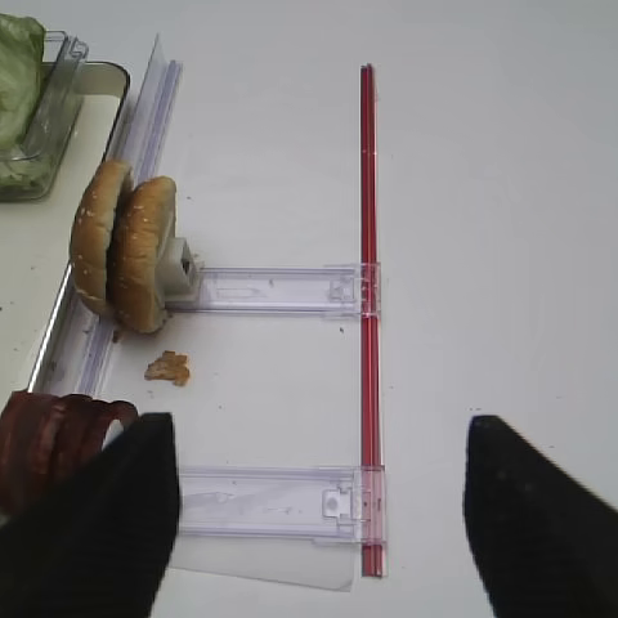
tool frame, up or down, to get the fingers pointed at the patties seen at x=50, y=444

Down.

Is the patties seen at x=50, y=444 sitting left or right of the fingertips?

Left.

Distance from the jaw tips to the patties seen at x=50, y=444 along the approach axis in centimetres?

12.3 cm.

